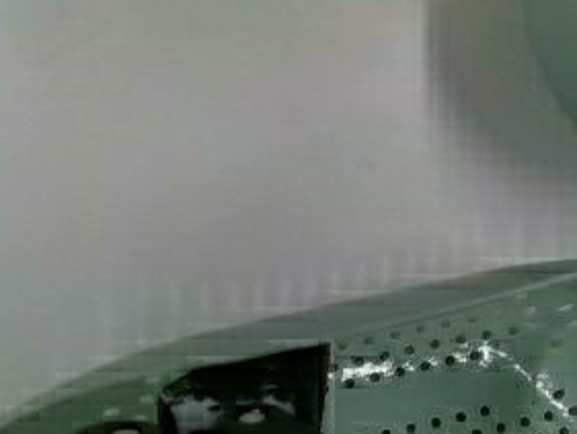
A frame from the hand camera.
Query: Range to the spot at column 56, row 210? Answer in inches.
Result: Close to 8.9 in.
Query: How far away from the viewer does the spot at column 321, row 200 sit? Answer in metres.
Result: Looks like 0.231 m.
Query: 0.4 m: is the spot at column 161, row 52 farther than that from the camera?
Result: No.
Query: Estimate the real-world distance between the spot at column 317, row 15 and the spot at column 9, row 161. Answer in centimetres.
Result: About 11.9 cm.
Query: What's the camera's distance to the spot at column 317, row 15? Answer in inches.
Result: Roughly 9.2 in from the viewpoint.
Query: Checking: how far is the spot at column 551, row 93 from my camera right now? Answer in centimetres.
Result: 23.8 cm, roughly.
